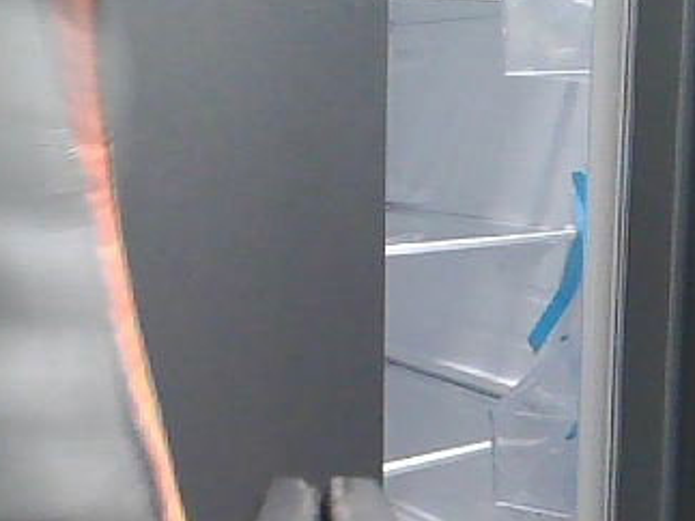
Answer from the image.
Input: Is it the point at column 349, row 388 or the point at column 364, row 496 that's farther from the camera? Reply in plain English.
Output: Between the point at column 349, row 388 and the point at column 364, row 496, the more distant from the lens is the point at column 349, row 388.
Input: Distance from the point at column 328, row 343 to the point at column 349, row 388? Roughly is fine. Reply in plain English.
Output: Straight-line distance, the point at column 349, row 388 to the point at column 328, row 343: 4 cm.
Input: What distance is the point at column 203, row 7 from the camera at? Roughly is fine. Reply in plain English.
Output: From the lens, the point at column 203, row 7 is about 59 cm away.
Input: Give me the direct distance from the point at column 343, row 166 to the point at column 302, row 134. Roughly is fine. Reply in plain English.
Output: A straight line from the point at column 343, row 166 to the point at column 302, row 134 would be 4 cm long.
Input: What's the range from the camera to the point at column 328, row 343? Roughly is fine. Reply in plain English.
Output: The point at column 328, row 343 is at a depth of 67 cm.
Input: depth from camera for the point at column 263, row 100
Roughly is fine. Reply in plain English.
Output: The camera depth at the point at column 263, row 100 is 62 cm.
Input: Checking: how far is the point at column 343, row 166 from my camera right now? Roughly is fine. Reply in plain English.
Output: The image puts the point at column 343, row 166 at a depth of 66 cm.
